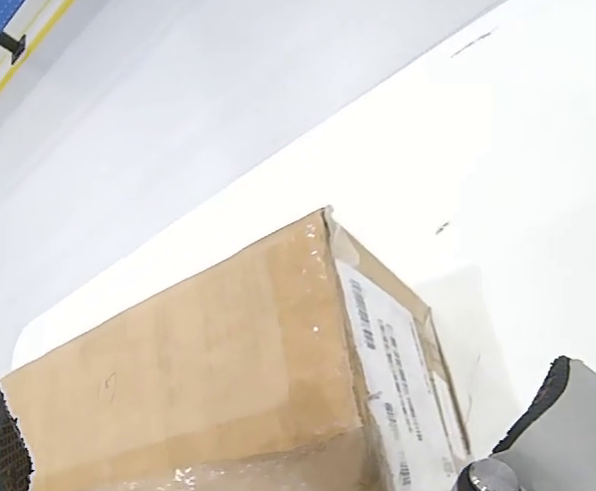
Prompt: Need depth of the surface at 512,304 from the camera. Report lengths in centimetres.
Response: 30.9 cm

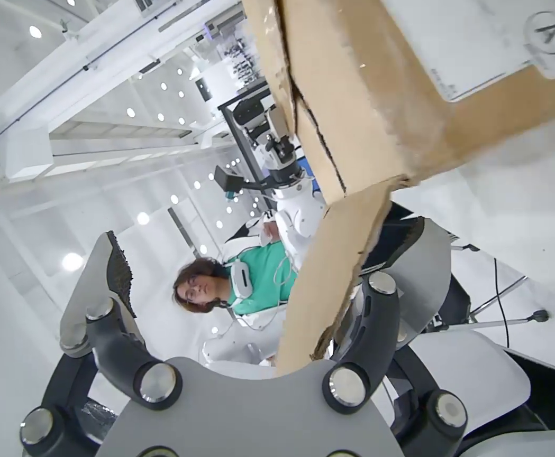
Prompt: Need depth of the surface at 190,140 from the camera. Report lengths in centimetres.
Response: 622.6 cm

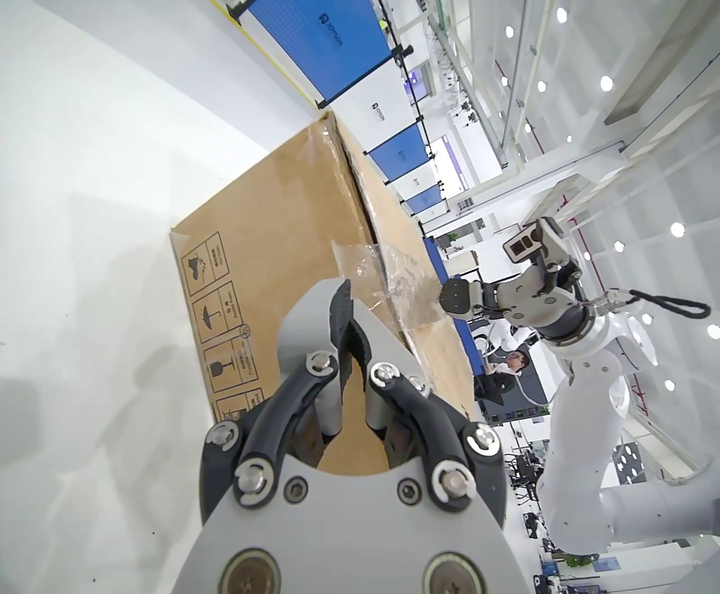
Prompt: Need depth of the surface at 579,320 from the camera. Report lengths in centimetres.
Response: 30.4 cm

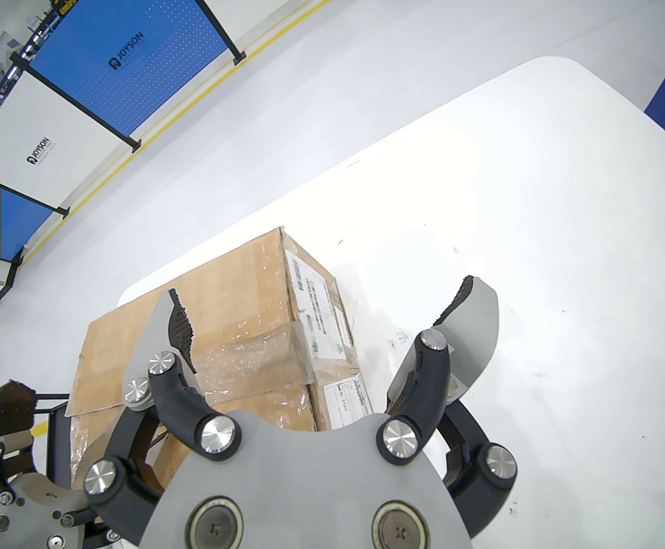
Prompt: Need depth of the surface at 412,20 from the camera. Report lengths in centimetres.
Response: 145.7 cm

